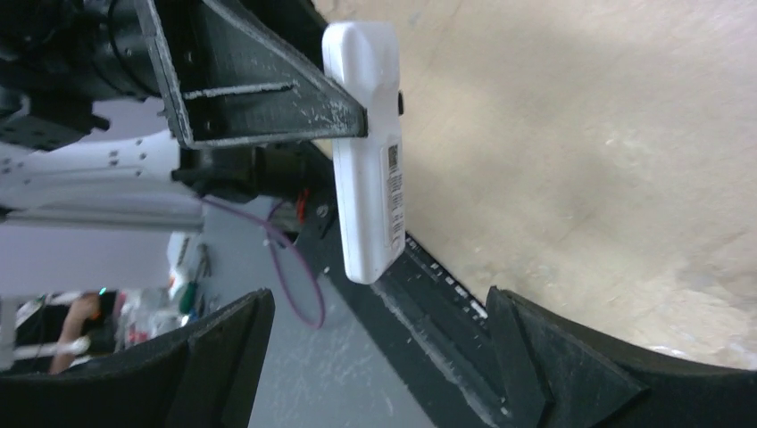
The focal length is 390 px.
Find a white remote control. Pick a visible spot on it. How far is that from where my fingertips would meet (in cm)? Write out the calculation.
Where the fingertips would meet: at (380, 288), depth ≈ 14.8 cm
White remote control: at (361, 45), depth ≈ 16.2 cm
Forward = object depth − fingertip depth = 16.2 − 14.8 = 1.4 cm
Right of the fingertips ≈ -0.8 cm
Down from the fingertips ≈ -9.9 cm
Straight-line distance = √(forward² + right² + down²) = √(1.4² + (-0.8)² + (-9.9)²) = 10.0 cm
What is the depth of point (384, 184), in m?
0.189
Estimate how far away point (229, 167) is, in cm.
40.7
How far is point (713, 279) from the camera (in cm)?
21.2
